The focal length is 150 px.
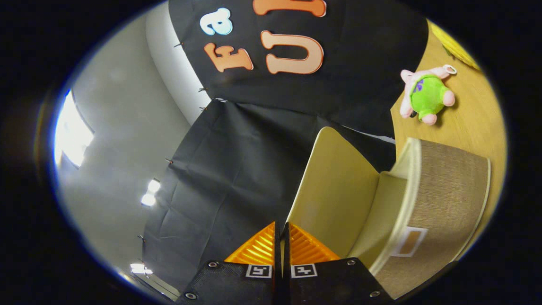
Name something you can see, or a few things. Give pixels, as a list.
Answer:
- box (448, 204)
- wooden bench (472, 119)

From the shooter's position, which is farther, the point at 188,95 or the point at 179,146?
the point at 188,95

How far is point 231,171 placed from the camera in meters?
0.892

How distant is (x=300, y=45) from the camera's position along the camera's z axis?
51.5cm

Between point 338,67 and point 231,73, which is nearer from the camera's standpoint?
point 338,67

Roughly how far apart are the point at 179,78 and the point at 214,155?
127.1 centimetres

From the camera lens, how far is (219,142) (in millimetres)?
1027

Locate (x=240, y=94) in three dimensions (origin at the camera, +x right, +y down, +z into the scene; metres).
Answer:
(-0.225, -0.490, 1.051)

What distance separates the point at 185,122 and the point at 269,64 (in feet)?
7.449

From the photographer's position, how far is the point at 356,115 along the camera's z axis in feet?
2.464

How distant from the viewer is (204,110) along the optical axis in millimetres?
1256

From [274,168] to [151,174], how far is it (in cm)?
243.3

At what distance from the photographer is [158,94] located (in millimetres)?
1644

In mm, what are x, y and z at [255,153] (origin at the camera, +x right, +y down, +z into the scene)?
(-94, 4, 910)

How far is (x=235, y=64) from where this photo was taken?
0.775 m

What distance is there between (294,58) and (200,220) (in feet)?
3.668

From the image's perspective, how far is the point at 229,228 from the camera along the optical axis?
28.37 inches

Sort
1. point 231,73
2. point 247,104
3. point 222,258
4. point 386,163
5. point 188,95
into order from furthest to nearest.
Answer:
point 188,95 > point 247,104 > point 231,73 > point 386,163 > point 222,258
